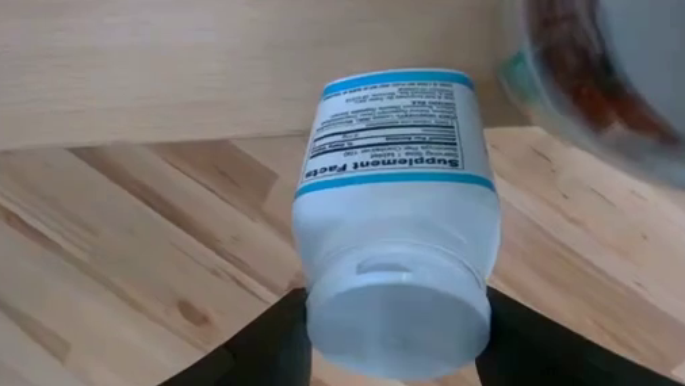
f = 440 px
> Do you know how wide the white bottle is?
4 cm.
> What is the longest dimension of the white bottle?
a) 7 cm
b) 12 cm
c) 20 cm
a)
